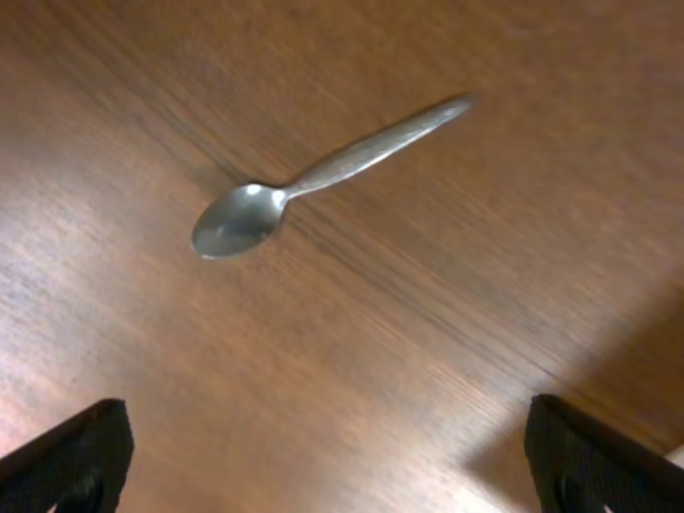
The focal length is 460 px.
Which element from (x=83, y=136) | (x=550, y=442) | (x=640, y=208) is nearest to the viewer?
(x=550, y=442)

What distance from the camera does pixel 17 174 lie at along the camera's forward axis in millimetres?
234

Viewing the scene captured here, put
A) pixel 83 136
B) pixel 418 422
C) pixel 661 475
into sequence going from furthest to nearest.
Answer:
pixel 418 422 > pixel 83 136 > pixel 661 475

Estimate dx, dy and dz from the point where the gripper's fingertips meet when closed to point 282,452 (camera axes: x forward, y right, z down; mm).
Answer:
(175, -32, 81)

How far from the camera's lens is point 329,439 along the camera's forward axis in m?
0.261

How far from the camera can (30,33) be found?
0.206 m

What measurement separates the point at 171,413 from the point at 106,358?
0.166 ft

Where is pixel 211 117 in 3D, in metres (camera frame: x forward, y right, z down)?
(0.206, -0.058, -0.062)

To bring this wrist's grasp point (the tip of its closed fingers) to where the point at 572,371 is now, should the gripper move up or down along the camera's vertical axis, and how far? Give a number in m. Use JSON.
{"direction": "down", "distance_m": 0.021}

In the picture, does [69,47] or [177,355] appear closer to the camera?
[69,47]

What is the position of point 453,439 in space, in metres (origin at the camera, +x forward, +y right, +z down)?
(0.247, 0.059, 0.098)

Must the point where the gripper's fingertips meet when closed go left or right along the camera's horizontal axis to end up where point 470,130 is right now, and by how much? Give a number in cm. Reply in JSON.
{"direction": "right", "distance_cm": 5.5}

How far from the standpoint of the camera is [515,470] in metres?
0.248

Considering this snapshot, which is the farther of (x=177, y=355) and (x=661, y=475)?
(x=177, y=355)

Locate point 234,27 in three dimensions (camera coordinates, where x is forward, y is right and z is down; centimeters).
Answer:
(19.1, -4.5, -9.5)

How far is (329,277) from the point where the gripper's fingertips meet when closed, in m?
0.131

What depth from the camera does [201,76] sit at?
200 millimetres

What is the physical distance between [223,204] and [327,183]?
5.0 cm

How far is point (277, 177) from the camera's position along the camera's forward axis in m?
0.211

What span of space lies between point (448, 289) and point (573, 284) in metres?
0.054

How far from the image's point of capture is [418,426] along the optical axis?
247mm

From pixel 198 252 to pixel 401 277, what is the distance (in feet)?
0.320

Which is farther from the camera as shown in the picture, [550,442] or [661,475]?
[550,442]

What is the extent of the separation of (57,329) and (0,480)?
23.9 centimetres

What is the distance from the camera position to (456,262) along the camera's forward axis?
211mm

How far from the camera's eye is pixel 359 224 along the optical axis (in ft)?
0.697

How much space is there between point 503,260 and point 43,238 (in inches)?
9.31
